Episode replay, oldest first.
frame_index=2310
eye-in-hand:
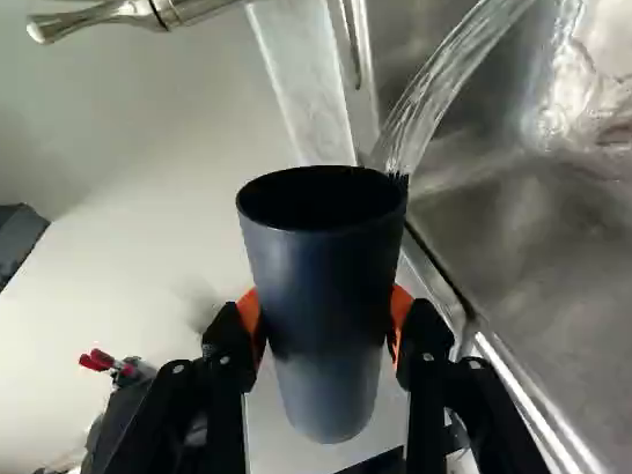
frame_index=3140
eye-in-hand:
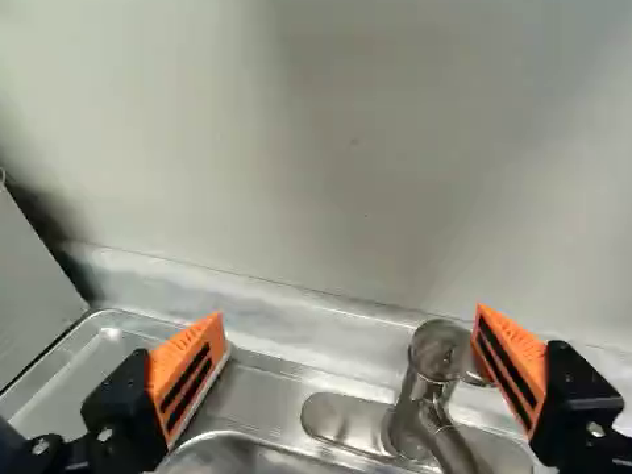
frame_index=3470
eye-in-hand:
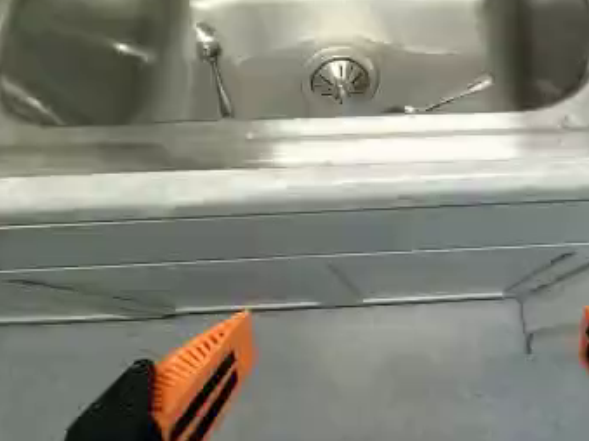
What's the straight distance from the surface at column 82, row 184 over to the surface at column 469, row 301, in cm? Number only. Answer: 97.5
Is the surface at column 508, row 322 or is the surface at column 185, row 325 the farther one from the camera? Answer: surface at column 185, row 325
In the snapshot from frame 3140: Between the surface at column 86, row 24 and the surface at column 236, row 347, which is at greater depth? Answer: surface at column 236, row 347
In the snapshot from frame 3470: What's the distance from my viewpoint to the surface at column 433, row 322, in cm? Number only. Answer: 108.9
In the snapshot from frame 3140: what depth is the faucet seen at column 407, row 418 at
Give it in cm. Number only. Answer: 28.5
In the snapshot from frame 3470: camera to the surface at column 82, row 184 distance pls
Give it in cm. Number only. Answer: 38.5
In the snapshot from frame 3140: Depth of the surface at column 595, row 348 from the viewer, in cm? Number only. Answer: 32.0
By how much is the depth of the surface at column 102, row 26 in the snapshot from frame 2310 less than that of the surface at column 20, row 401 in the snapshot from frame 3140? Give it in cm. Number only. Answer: 8.4
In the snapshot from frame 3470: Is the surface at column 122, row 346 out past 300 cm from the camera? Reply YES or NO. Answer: NO.
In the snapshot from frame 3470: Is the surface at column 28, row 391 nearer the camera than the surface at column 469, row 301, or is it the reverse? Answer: surface at column 469, row 301
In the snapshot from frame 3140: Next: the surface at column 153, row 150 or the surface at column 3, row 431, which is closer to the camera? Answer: surface at column 3, row 431
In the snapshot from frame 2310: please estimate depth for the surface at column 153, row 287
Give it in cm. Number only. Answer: 61.6
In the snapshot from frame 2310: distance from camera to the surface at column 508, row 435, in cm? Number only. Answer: 8.9
